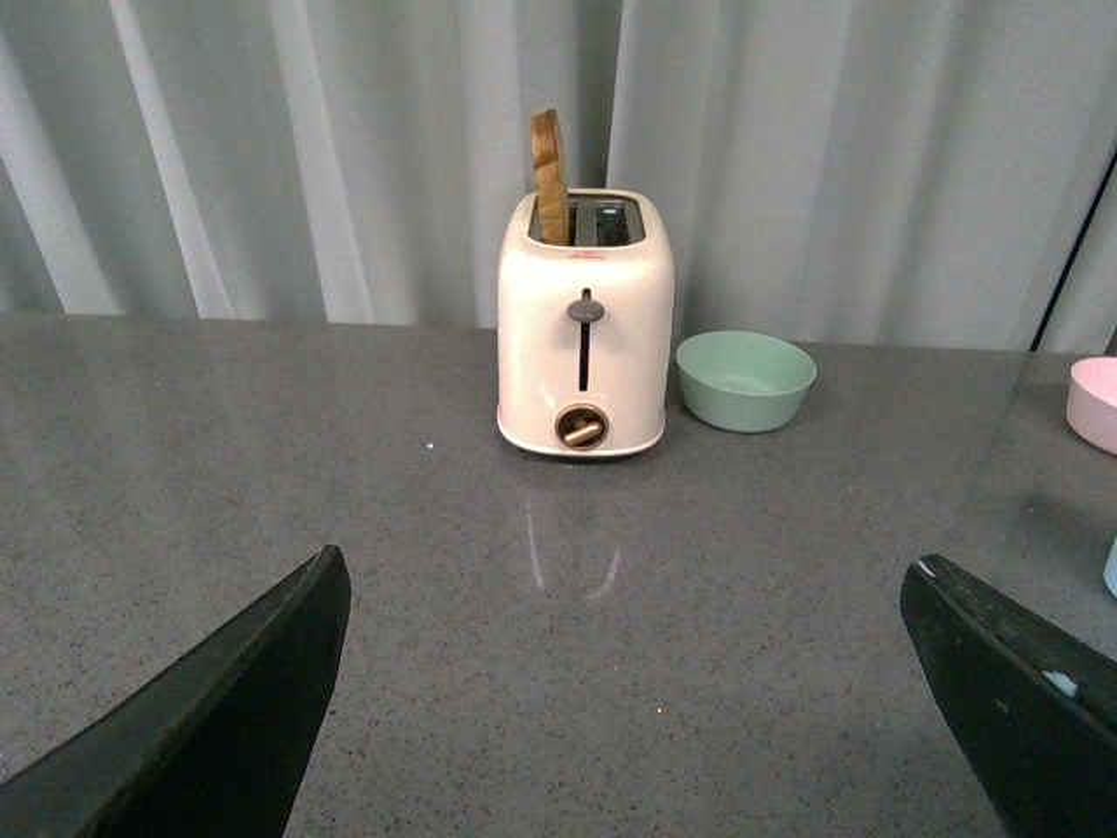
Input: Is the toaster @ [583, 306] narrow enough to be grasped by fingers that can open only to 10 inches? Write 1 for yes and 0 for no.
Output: 1
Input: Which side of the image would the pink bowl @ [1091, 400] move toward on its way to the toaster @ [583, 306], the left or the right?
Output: Left.
